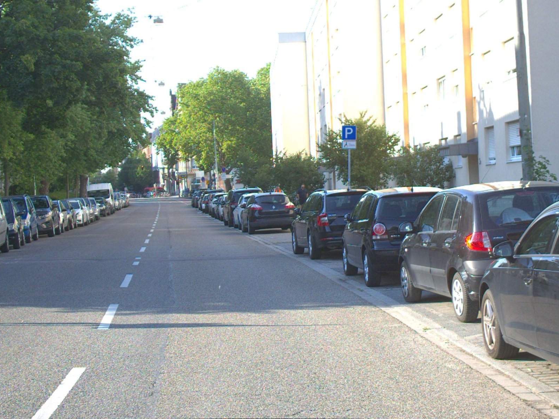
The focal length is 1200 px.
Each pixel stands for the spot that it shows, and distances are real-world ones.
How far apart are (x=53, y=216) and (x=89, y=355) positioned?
113 ft

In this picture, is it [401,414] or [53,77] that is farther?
[53,77]

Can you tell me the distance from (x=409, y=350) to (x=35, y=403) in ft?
14.1

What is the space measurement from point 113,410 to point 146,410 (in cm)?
34

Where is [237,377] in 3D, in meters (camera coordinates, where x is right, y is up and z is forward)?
(-0.36, -1.44, 10.31)

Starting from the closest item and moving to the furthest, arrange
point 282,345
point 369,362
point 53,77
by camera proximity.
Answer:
point 369,362, point 282,345, point 53,77

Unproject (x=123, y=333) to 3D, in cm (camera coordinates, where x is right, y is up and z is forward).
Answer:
(-177, -140, 1357)

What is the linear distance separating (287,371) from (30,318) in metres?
5.58

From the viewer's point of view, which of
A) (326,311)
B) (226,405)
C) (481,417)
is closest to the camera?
(481,417)

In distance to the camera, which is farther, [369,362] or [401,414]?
[369,362]

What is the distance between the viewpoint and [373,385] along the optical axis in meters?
9.78

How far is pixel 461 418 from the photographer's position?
835cm

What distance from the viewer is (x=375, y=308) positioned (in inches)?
633

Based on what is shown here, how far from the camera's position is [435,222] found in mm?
14873

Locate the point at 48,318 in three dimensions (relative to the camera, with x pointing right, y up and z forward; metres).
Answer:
(-2.96, -1.39, 15.27)

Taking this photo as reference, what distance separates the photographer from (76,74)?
42.7 m

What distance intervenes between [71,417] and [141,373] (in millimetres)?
2168

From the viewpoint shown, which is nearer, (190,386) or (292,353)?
(190,386)

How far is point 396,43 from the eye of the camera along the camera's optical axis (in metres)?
73.0

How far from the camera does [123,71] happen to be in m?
45.2

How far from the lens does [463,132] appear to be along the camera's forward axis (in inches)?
2034

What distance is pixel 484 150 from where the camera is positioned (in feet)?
151

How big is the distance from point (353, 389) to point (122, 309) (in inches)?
289
